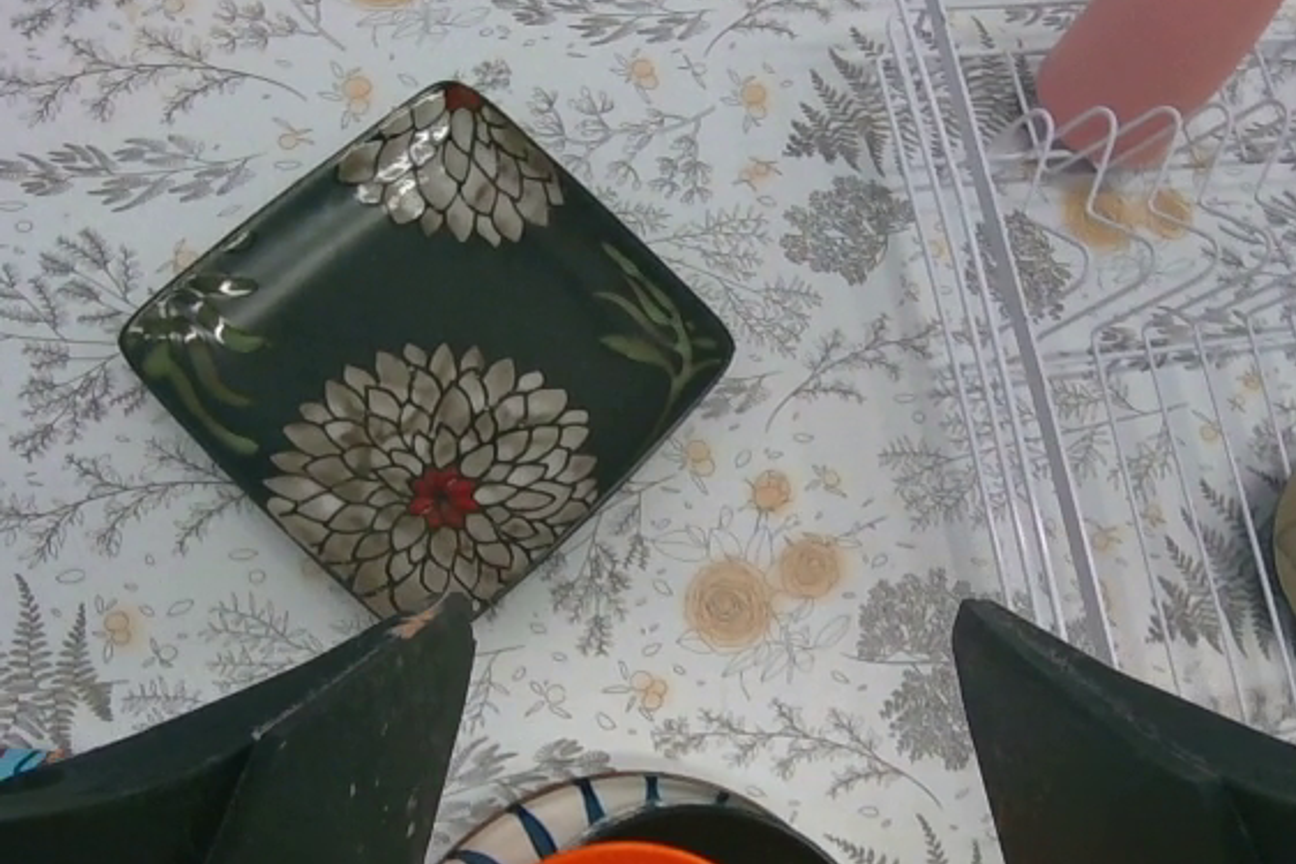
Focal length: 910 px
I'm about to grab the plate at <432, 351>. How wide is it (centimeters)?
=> 19.3
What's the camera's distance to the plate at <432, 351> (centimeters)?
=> 40.0
